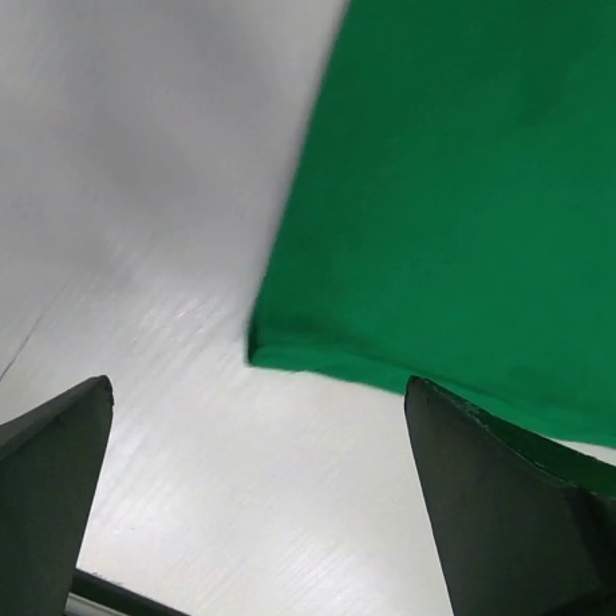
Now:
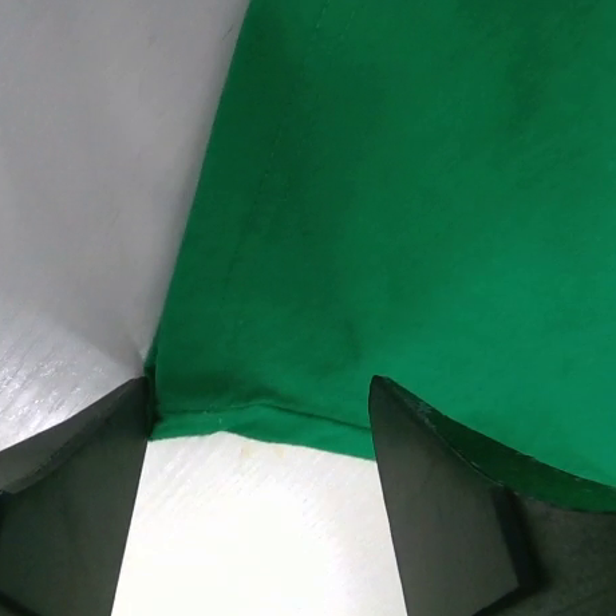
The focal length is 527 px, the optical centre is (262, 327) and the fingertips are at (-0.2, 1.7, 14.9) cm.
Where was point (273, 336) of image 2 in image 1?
[353, 289]
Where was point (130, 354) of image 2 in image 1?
[243, 300]
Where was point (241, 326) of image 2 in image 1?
[327, 277]
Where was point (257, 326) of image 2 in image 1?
[341, 280]
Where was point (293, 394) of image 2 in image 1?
[368, 340]
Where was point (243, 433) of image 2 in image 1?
[325, 372]
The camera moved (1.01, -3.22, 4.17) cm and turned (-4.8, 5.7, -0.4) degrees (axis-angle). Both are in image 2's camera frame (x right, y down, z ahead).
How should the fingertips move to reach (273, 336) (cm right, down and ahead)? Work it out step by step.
Same point in image 1: (353, 289)
Lens distortion: small
Without the rotation = (353, 289) rotated by (4.8, -5.7, 0.4) degrees = (301, 245)
Disparity in y = 245 - 336 = -91 px
Pixels from centre = 245 - 327 = -82 px
Depth = (focal length * move down - pixels from centre * move ahead) / disparity = (527 * (-3.22) - (-82) * 4.17) / (-91) = (-1696.94 - (-341.94)) / (-91) = -1355 / (-91) = 14.9 cm
Right of the camera = (x - centre x) * depth / focal length = (273 - 262) * 14.9 / 527 = 0.3 cm
Down from the camera = (y - centre y) * depth / focal length = (336 - 327) * 14.9 / 527 = 0.3 cm
From the fingertips = (right, down, depth) - fingertips = (0.3, 0.3, 14.9) - (-0.2, 1.7, 14.9) = (0.5, -1.4, 0.0) cm
Between the fingers? maybe
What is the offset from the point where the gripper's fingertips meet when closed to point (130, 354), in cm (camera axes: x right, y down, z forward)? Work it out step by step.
Same point in image 1: (243, 300)
Lens distortion: small
Without the rotation = (243, 300) rotated by (4.8, -5.7, 0.4) degrees = (190, 255)
Disparity in y = 255 - 354 = -99 px
Pixels from centre = 255 - 327 = -72 px
Depth = (focal length * move down - pixels from centre * move ahead) / disparity = (527 * (-3.22) - (-72) * 4.17) / (-99) = (-1696.94 - (-300.24)) / (-99) = -1396.7 / (-99) = 14.1 cm
Right of the camera = (x - centre x) * depth / focal length = (130 - 262) * 14.1 / 527 = -3.5 cm
Down from the camera = (y - centre y) * depth / focal length = (354 - 327) * 14.1 / 527 = 0.7 cm
From the fingertips = (right, down, depth) - fingertips = (-3.5, 0.7, 14.1) - (-0.2, 1.7, 14.9) = (-3.3, -1.0, -0.8) cm
Between the fingers? maybe
